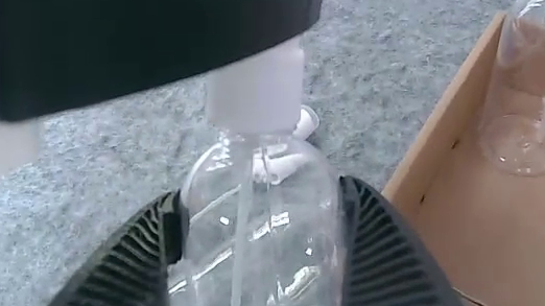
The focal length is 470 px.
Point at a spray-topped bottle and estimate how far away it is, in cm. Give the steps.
Position in the image: (265, 244)
Edges: (182, 195), (338, 193)
Span in the image = √((338 − 182)² + (195 − 193)²) = 156 px
Actual span ≈ 4.2 cm
Distance from the camera = focal length × actual span ÷ span in the image = 470 × 4.2 ÷ 156 = 12.7 cm
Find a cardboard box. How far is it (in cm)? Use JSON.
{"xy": [520, 244], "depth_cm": 28.0}
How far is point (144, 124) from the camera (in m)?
0.340
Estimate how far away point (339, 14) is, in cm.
44.1
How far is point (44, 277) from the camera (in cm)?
27.1
